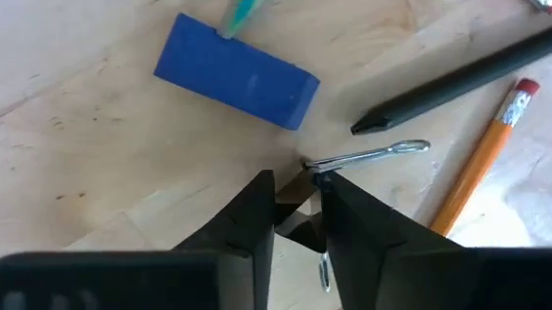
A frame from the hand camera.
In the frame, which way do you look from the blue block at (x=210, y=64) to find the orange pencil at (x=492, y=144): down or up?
down
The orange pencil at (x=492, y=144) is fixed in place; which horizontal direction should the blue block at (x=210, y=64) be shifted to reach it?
right
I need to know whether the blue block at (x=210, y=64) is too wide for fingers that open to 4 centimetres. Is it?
no
